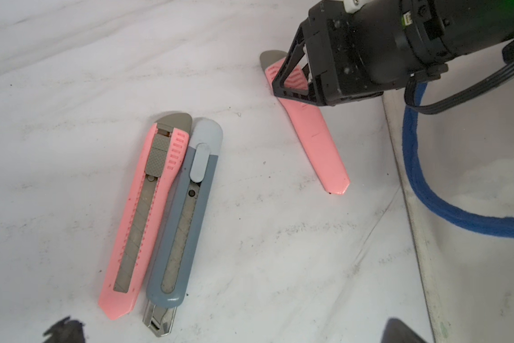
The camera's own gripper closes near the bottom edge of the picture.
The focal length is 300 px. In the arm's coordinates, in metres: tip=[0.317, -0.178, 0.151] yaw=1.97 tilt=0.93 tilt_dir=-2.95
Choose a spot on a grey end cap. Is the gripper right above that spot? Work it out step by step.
Grey end cap: pixel (272, 58)
Spot straight below the gripper: (183, 326)
Offset right in the image ~ 0.080 m
Offset up in the image ~ 0.248 m
Image right, in the arm's axes = (cos(yaw), sin(yaw)) = (cos(1.97), sin(1.97)) = (-0.389, 0.921)
Image up, in the arm's axes = (-sin(yaw), cos(yaw)) = (-0.921, -0.389)
Move = offset right * image right + offset up * image up = 0.080 * (-0.389, 0.921) + 0.248 * (-0.921, -0.389) = (-0.260, -0.023) m
New position = tip + move = (0.317, -0.178) + (-0.260, -0.023) = (0.057, -0.201) m
Distance to move = sqrt((-0.260)**2 + (-0.023)**2) = 0.261 m
Lined up (within 0.02 m)? 0.261 >= 0.02, so no
